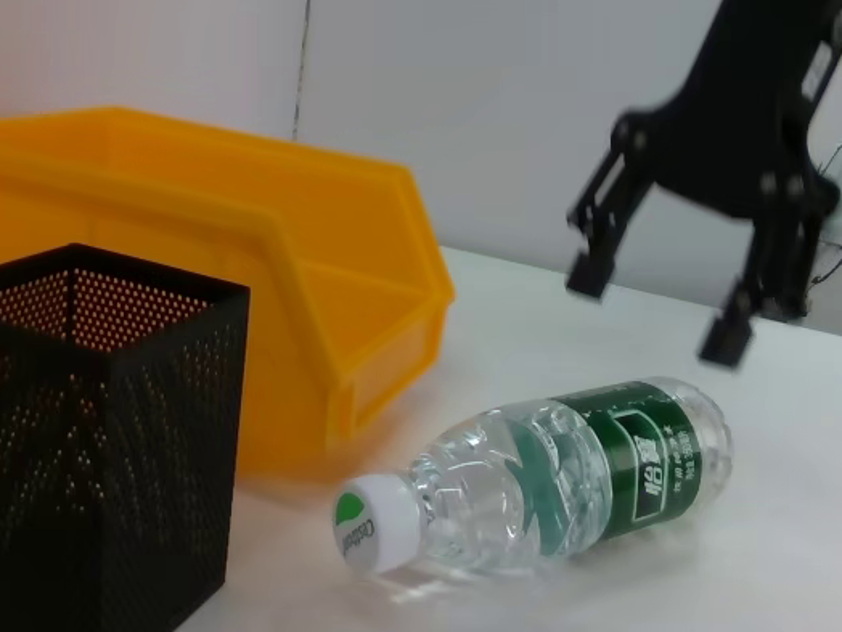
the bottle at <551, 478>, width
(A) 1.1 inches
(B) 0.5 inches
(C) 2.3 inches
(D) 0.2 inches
(C) 2.3 inches
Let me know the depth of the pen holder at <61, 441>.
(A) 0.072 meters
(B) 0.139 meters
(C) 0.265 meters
(C) 0.265 meters
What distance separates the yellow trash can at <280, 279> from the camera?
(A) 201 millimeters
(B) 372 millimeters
(B) 372 millimeters
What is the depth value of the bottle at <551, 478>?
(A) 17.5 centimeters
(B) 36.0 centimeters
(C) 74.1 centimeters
(B) 36.0 centimeters
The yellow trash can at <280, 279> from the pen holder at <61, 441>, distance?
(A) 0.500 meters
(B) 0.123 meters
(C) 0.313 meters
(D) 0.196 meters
(B) 0.123 meters
